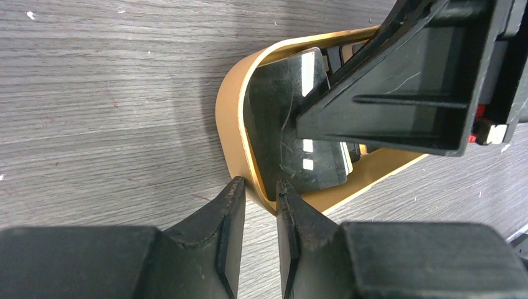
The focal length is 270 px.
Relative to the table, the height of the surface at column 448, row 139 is nine centimetres.
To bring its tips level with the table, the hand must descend three centimetres.
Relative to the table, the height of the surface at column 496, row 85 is eleven centimetres.
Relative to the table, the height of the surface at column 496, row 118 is eleven centimetres.
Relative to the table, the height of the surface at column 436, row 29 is nine centimetres.
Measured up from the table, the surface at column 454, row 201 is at zero centimetres.
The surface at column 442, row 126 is nine centimetres above the table.
